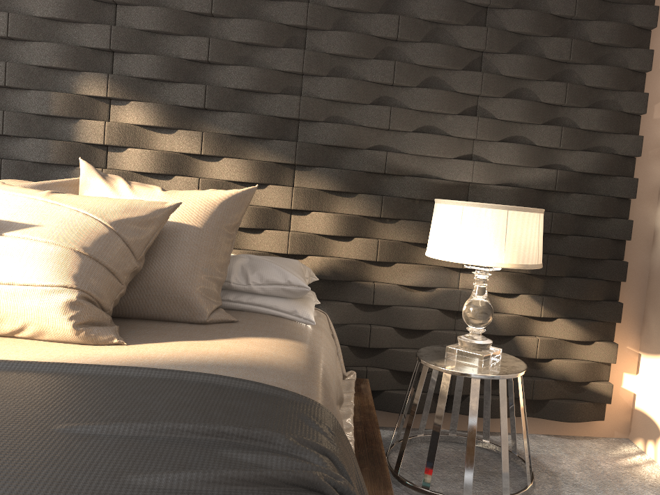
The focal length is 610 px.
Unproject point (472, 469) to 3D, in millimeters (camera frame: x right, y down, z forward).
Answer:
(519, 810, 2199)

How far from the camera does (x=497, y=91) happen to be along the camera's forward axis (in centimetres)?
272

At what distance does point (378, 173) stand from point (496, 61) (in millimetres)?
746

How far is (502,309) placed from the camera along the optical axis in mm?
2830

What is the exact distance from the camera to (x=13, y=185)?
2047 millimetres

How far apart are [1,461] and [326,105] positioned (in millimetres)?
2021

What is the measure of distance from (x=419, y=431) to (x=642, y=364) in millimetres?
1160

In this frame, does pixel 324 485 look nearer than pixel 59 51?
Yes

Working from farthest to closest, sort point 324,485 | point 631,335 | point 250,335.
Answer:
point 631,335, point 250,335, point 324,485

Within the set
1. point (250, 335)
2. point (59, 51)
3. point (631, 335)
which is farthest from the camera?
point (631, 335)

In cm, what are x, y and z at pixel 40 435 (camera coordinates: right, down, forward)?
(-49, 32, 111)

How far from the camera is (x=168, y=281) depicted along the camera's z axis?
6.68ft

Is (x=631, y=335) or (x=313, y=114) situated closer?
(x=313, y=114)

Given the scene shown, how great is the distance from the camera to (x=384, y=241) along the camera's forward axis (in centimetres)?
276

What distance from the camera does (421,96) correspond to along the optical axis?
8.89 feet

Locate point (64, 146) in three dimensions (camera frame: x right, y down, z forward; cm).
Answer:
(-111, -43, 272)

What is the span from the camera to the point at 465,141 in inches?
109

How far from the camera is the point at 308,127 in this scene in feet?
9.02

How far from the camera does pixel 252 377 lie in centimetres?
159

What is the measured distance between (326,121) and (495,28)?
0.88 metres

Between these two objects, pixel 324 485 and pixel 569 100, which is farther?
pixel 569 100

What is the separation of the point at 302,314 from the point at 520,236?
2.80ft

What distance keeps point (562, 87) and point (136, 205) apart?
6.26ft
